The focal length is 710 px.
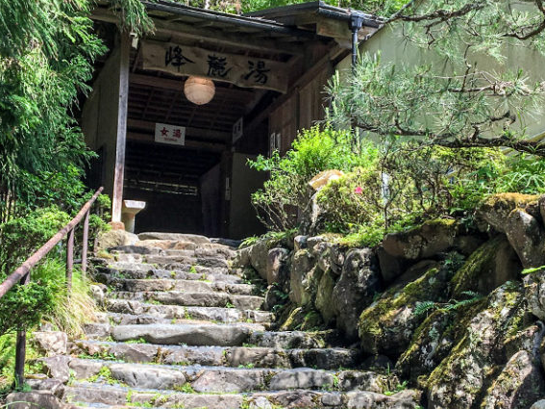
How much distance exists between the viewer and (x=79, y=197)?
871cm

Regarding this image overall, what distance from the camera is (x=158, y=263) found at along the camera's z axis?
915 cm

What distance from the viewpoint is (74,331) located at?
6135 millimetres

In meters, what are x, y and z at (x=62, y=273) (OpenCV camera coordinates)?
(-1.91, 0.64, 6.53)

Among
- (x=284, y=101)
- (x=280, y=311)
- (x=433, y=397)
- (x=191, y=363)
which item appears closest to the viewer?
(x=433, y=397)

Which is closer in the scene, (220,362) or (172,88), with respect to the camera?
(220,362)

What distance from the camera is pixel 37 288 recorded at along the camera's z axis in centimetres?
411

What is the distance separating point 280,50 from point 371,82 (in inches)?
248

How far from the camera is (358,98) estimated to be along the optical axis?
238 inches

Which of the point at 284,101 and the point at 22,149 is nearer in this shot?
the point at 22,149

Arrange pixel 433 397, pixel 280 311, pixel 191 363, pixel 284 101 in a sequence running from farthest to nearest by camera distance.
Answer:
pixel 284 101 → pixel 280 311 → pixel 191 363 → pixel 433 397

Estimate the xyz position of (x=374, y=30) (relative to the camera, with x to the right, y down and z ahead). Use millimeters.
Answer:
(1589, -2694, 11220)

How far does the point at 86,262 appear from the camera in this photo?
7.52 metres

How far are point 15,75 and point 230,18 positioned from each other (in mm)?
5350

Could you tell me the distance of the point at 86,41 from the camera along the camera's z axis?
7617 mm

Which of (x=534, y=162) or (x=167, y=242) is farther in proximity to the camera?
(x=167, y=242)

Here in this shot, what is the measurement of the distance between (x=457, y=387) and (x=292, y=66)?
862 centimetres

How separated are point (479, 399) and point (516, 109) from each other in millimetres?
2661

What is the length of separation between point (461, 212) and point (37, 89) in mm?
3842

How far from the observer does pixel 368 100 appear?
600 cm

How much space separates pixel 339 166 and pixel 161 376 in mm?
4119

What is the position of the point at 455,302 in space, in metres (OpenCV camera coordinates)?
(1.45, 0.78, 5.58)

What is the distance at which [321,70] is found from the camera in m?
11.6
